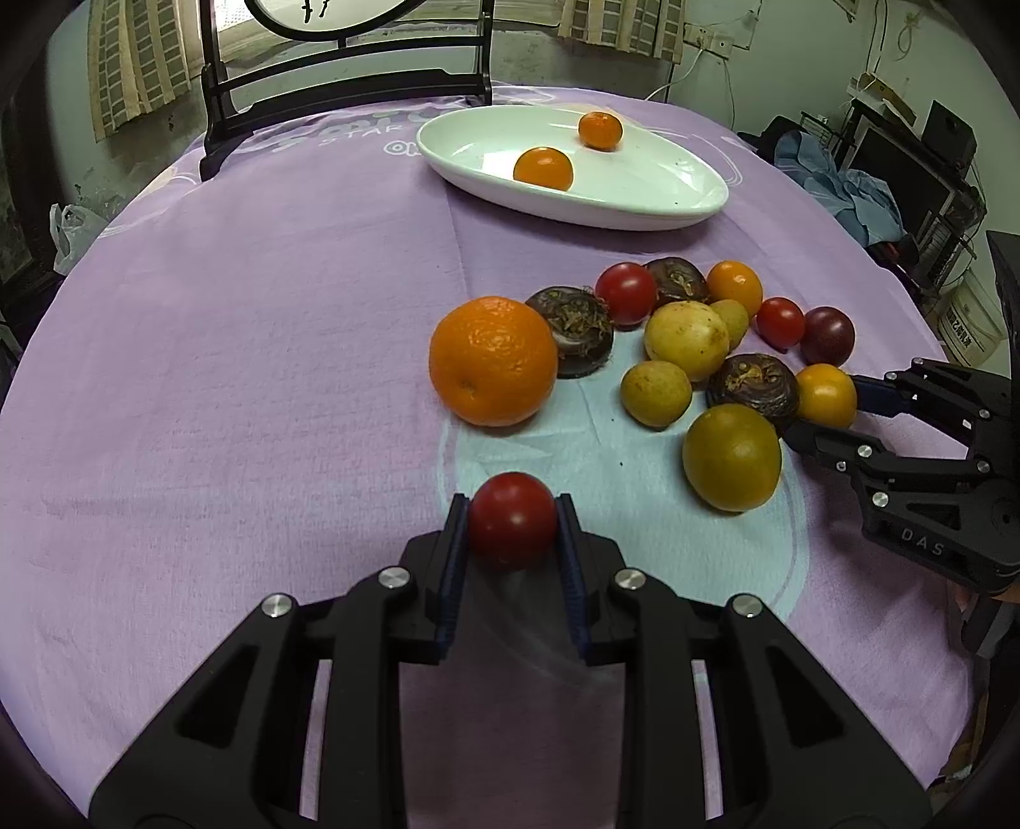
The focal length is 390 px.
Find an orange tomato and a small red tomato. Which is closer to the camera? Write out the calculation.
Orange tomato: at (731, 280), depth ≈ 18.1 cm
Small red tomato: at (511, 513), depth ≈ 10.2 cm
Comparison: 10.2 < 18.1
Closer: small red tomato
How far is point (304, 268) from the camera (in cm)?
19.0
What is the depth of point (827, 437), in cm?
12.9
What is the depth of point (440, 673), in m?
0.096
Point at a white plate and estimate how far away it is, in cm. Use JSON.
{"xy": [646, 185], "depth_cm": 28.1}
